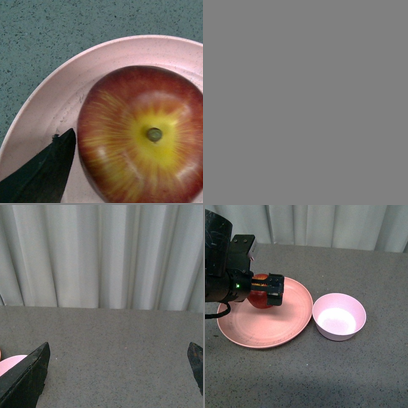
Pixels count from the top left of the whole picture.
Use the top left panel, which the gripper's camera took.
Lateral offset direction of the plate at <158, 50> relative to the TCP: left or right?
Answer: Right.
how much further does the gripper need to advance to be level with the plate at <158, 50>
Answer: About 0.065 meters, forward only.
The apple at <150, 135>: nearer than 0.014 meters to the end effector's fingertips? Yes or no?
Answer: No
